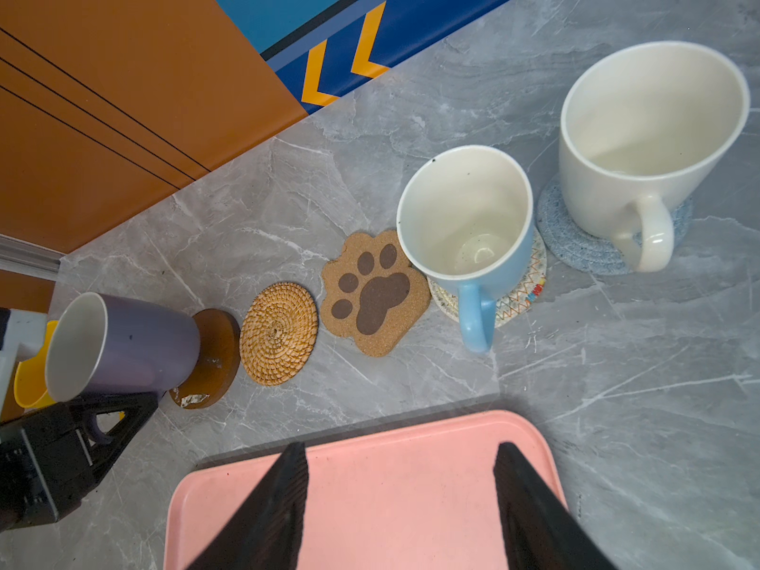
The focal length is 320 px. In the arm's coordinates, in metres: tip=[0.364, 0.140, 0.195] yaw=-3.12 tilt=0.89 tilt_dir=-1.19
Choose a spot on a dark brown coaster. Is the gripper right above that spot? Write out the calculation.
Dark brown coaster: pixel (209, 381)
Spot straight below the gripper: (493, 421)
Gap right in the image ≈ -0.310 m
Gap up in the image ≈ 0.036 m
Image right, in the arm's axes = (cos(yaw), sin(yaw)) = (cos(-3.12), sin(-3.12)) = (-1.000, -0.022)
Image up, in the arm's axes = (-sin(yaw), cos(yaw)) = (0.022, -1.000)
Move = gap right × image right + gap up × image up = -0.310 × (-1.000, -0.022) + 0.036 × (0.022, -1.000) = (0.311, -0.029) m
New position = tip + move = (0.364, 0.140) + (0.311, -0.029) = (0.675, 0.111) m
Length of the move = √(0.311² + (-0.029)²) = 0.312 m
Lined up (within 0.02 m)? 0.312 ≥ 0.02, so no
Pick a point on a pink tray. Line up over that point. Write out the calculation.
Pink tray: pixel (402, 507)
Spot straight below the gripper: (493, 421)
Gap right in the image ≈ -0.078 m
Gap up in the image ≈ -0.060 m
Image right, in the arm's axes = (cos(yaw), sin(yaw)) = (cos(-3.12), sin(-3.12)) = (-1.000, -0.022)
Image up, in the arm's axes = (-sin(yaw), cos(yaw)) = (0.022, -1.000)
Move = gap right × image right + gap up × image up = -0.078 × (-1.000, -0.022) + (-0.060) × (0.022, -1.000) = (0.077, 0.062) m
New position = tip + move = (0.364, 0.140) + (0.077, 0.062) = (0.441, 0.202) m
Length of the move = √(0.077² + 0.062²) = 0.099 m
Lined up before the move (within 0.02 m)? 0.099 ≥ 0.02, so no
